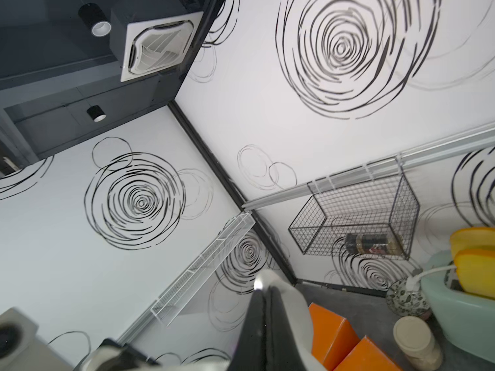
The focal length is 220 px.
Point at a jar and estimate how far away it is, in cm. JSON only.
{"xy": [414, 338], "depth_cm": 50.3}
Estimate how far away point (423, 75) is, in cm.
40.5
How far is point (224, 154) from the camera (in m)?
0.927
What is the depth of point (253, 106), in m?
0.690
